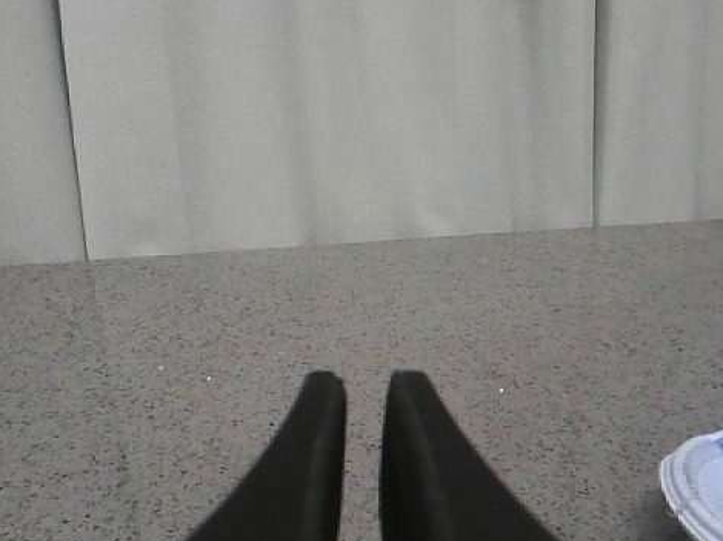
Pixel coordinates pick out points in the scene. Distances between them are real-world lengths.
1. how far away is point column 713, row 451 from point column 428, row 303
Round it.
10 inches
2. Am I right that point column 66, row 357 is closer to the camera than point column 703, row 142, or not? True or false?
True
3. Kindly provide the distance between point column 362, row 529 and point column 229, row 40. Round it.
15 inches
